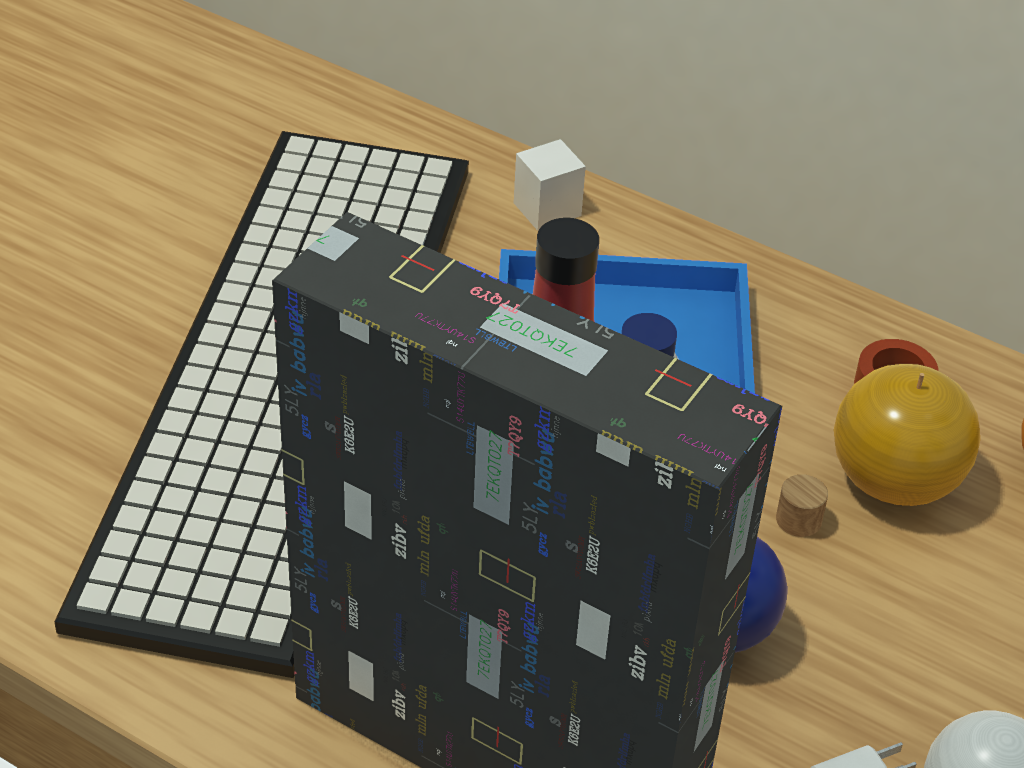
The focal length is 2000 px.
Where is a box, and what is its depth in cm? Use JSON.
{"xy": [506, 516], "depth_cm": 84.7}
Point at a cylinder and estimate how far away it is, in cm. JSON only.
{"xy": [801, 505], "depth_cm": 112.0}
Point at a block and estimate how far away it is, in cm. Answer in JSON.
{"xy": [549, 183], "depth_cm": 129.3}
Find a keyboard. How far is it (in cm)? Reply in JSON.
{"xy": [219, 430], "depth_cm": 115.4}
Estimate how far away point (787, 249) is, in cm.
163.9
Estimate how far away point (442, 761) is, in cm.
99.9
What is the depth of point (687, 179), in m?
1.654
